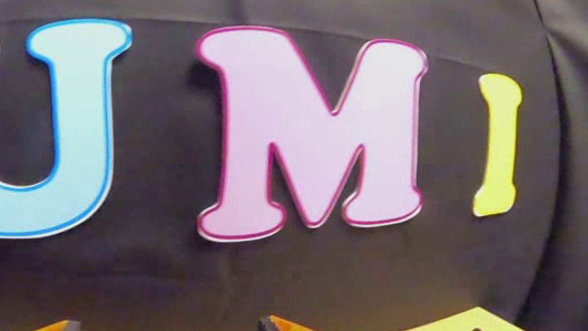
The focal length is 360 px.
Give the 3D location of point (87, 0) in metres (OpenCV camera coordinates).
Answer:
(-0.235, -0.235, 0.345)

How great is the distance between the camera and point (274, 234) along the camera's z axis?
49.5cm

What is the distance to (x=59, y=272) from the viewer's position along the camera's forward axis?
0.399 m

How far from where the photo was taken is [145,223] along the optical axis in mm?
418

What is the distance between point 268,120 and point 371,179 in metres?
0.183

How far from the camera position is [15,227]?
34.8 cm

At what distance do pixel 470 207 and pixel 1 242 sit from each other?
0.755m

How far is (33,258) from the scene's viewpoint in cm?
37.7

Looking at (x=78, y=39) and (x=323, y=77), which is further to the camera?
(x=323, y=77)

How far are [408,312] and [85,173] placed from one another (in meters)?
0.614

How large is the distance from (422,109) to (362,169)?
15.0 cm

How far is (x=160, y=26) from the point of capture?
15.09 inches

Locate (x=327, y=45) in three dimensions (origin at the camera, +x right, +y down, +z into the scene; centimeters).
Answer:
(5.5, -18.0, 46.5)

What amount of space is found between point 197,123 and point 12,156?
0.231 m

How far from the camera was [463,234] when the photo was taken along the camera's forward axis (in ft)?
2.005

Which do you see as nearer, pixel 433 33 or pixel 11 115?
pixel 11 115

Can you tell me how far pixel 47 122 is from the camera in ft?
1.107

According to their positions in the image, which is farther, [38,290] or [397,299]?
[397,299]

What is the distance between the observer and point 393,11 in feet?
1.666

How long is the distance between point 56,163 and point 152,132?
122mm

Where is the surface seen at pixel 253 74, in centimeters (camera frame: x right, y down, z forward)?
(-4.6, -12.7, 43.1)
